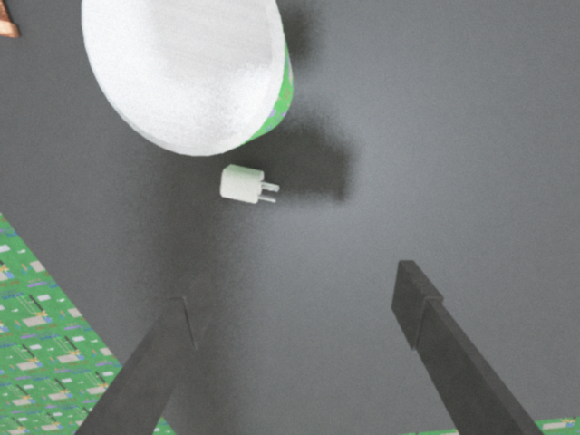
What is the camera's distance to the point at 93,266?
0.261m

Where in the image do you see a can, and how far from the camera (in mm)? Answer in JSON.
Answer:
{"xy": [191, 69], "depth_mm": 87}

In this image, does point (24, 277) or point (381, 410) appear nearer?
point (381, 410)

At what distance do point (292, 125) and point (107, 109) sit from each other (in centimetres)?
15.2

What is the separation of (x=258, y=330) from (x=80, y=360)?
1.942 m

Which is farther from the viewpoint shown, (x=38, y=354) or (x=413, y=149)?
(x=38, y=354)

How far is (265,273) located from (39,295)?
5.784ft

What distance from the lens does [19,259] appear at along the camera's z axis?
1231mm

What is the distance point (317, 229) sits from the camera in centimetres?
23.1

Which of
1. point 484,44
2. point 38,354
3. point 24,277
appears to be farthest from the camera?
point 38,354

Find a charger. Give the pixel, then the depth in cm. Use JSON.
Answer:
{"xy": [246, 184], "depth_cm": 18.8}

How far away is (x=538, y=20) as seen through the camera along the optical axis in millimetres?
163

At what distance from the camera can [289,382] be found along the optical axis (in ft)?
1.055

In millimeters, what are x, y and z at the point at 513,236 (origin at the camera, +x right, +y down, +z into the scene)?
(209, 18, 225)

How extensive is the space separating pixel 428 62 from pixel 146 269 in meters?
0.317

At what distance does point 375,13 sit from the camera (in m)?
0.165

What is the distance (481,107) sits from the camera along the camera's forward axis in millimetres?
185

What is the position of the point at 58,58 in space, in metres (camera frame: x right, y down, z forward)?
(-0.178, -0.122, 0.184)

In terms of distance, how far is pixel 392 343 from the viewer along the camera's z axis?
0.285m
